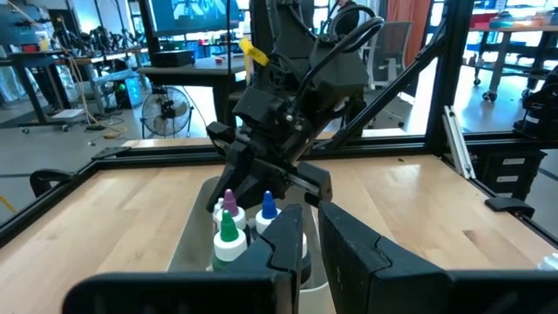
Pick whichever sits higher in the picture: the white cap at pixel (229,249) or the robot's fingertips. the robot's fingertips
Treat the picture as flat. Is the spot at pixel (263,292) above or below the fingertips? below
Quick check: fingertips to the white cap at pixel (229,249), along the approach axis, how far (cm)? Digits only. 9.2
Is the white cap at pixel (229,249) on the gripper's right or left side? left
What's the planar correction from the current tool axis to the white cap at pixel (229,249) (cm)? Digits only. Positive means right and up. -5.2, -9.0
